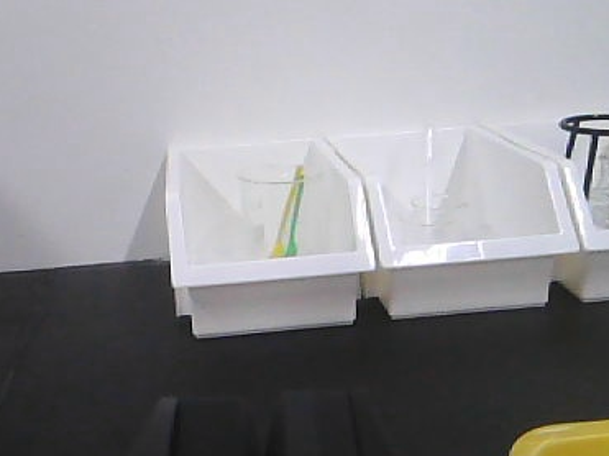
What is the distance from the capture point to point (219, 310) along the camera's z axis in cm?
63.3

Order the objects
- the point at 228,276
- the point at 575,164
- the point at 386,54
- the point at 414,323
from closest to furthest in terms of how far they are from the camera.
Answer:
the point at 228,276 < the point at 414,323 < the point at 575,164 < the point at 386,54

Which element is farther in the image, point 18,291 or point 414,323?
point 18,291

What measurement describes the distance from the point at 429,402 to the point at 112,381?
226 mm

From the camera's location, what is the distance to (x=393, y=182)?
843 millimetres

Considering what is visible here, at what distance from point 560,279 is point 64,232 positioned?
47.6cm

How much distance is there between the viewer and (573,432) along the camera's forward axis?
17.19 inches

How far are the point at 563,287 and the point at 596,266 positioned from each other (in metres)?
0.047

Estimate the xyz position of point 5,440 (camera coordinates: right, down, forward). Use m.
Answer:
(-0.191, 0.136, 0.507)

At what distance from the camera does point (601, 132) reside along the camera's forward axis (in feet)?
2.300

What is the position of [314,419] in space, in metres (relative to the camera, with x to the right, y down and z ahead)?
(0.001, 0.024, 0.102)

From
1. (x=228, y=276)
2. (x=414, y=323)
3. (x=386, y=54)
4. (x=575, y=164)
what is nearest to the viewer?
(x=228, y=276)

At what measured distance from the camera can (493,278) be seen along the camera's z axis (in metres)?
0.659

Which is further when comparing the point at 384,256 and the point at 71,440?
the point at 384,256

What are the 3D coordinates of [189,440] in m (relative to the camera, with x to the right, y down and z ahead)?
(-0.014, 0.027, 0.101)

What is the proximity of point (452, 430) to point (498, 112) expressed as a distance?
0.440 m

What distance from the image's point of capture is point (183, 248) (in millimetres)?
615

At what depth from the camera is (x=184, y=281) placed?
602 mm

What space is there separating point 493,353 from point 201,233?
0.305 meters

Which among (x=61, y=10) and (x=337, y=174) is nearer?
(x=337, y=174)

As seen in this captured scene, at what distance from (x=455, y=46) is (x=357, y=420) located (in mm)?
762

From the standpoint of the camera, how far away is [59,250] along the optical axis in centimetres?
82.0

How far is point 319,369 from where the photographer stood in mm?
587
